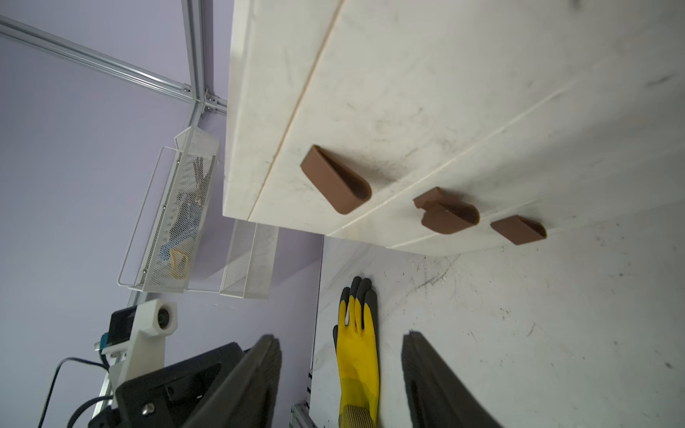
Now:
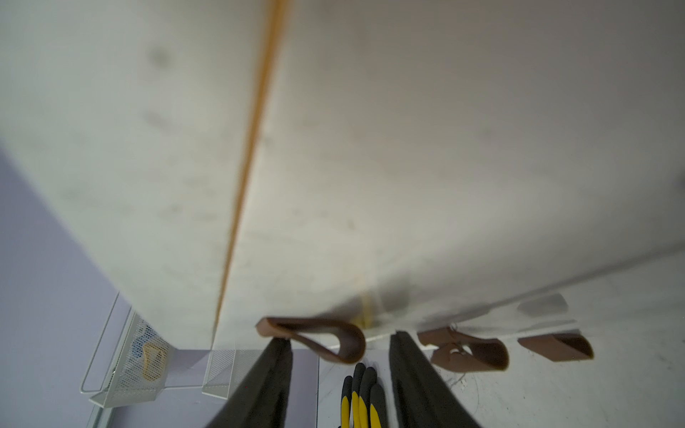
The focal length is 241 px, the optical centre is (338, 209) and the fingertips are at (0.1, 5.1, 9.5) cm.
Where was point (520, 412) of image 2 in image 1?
[485, 292]
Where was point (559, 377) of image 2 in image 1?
[520, 263]
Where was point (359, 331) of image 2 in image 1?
[368, 187]
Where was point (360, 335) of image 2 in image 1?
[369, 190]
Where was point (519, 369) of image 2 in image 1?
[489, 259]
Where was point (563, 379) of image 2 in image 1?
[522, 264]
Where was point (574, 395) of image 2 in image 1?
[528, 273]
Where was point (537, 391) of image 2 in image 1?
[501, 275]
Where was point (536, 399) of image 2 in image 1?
[499, 281]
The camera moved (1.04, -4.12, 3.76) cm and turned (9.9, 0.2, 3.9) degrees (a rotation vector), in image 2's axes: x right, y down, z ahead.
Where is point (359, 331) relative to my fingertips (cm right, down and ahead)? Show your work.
Same point in image 1: (368, 187)
Lens distortion: small, but non-square pixels can throw off triangulation
Estimated depth ≈ 9.5 cm
Right of the camera ≈ 0.8 cm
Down from the camera ≈ 4.5 cm
Offset = (right, down, depth) − fingertips = (0.8, 4.5, 9.5) − (0.1, 5.1, 9.5) = (0.7, -0.6, 0.0) cm
If I closed now, would that point be between the fingertips? yes
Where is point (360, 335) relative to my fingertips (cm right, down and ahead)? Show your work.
Same point in image 1: (369, 190)
Lens distortion: small, but non-square pixels can throw off triangulation
Estimated depth ≈ 9.5 cm
Right of the camera ≈ 0.9 cm
Down from the camera ≈ 4.6 cm
Offset = (right, down, depth) − fingertips = (0.9, 4.6, 9.5) − (0.1, 5.1, 9.5) = (0.8, -0.5, 0.0) cm
If I closed now, would that point be between the fingertips? yes
